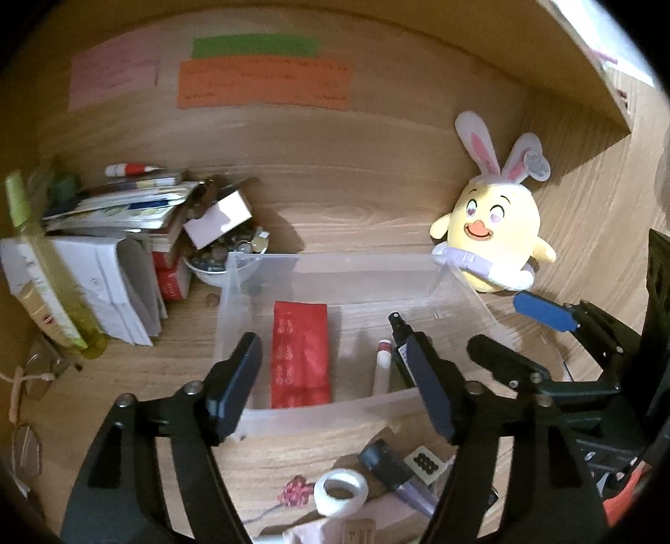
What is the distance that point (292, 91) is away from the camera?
247 mm

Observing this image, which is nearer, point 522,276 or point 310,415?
point 310,415

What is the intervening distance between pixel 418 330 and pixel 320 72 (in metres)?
0.337

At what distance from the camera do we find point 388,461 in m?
0.158

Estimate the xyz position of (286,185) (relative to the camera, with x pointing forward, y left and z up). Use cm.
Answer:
(32.5, 6.5, 11.4)

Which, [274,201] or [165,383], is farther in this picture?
[274,201]

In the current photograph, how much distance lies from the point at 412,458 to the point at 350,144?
1.172 ft

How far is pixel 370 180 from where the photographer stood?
352mm

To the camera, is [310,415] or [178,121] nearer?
[310,415]

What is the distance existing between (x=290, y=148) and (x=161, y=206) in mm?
175

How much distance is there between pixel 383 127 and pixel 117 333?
1.367 ft

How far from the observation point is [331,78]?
24.6 cm

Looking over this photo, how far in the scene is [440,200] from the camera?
40.2cm

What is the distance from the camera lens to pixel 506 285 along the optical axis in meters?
0.290

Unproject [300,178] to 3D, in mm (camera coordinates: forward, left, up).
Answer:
(325, 46, 123)

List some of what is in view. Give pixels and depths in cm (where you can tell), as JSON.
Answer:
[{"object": "red packet", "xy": [300, 356], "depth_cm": 23.2}, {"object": "white ring", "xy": [341, 492]}, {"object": "white tube", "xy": [382, 368], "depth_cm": 23.6}]

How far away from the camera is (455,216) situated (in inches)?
14.56

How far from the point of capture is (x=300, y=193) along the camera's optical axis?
33.8 cm
